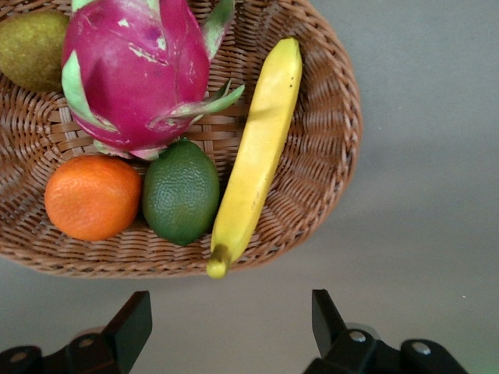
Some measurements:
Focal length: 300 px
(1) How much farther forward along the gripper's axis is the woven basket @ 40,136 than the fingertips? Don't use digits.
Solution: twelve centimetres
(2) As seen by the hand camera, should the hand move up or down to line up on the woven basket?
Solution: up
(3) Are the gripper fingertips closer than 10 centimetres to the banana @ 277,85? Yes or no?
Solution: no
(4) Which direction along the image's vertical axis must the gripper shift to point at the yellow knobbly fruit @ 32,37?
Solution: up
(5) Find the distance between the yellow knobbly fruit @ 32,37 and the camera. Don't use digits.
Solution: twenty-one centimetres
